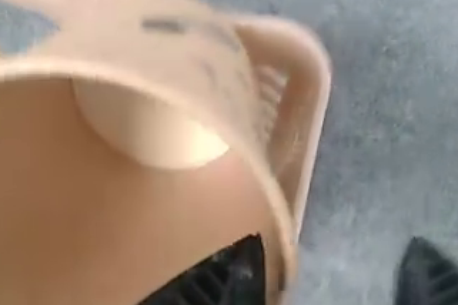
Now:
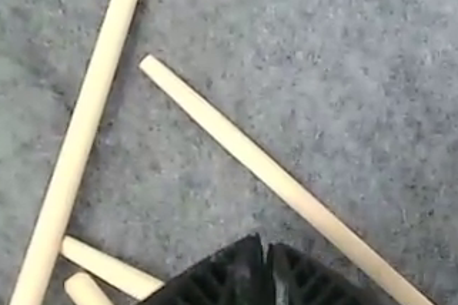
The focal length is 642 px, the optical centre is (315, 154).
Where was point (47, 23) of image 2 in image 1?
out of view
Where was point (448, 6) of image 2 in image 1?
out of view
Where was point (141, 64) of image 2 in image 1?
out of view
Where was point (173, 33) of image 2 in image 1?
out of view
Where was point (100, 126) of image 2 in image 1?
out of view
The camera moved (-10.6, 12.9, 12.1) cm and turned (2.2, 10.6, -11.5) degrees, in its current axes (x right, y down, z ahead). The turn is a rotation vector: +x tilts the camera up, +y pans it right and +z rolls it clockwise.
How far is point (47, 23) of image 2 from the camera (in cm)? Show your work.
Same point in image 1: out of view, so can't triangulate
Depth by eye ≈ 14.8 cm
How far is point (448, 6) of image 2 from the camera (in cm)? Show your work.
Same point in image 1: out of view, so can't triangulate
Depth by eye ≈ 18.8 cm
